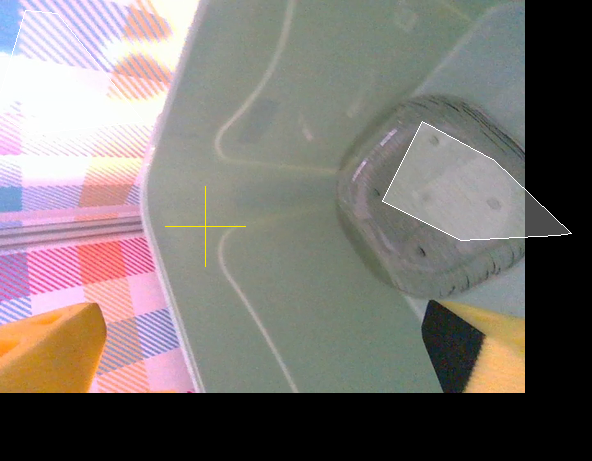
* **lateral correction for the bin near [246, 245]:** 1 centimeter to the left
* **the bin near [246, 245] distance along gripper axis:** 14 centimeters
